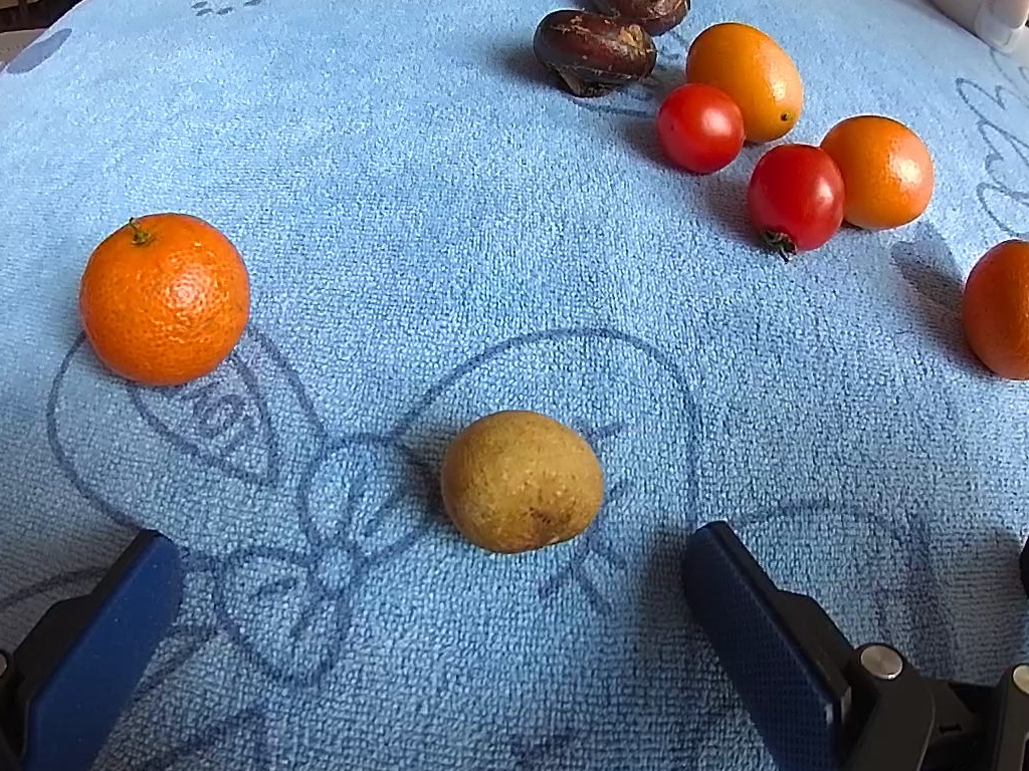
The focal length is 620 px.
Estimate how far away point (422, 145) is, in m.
0.174
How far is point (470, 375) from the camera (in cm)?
13.0
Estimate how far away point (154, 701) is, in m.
0.090
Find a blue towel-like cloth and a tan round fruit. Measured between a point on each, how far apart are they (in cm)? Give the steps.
Blue towel-like cloth: pixel (396, 757), depth ≈ 8.5 cm
Tan round fruit: pixel (525, 485), depth ≈ 9.5 cm
Gap in the image plane ≈ 4.9 cm
Depth gap = 9.5 - 8.5 = 1.0 cm
Straight-line distance = √(gap in the image plane² + depth gap²) = √(4.9² + 1.0²) = 5.0 cm
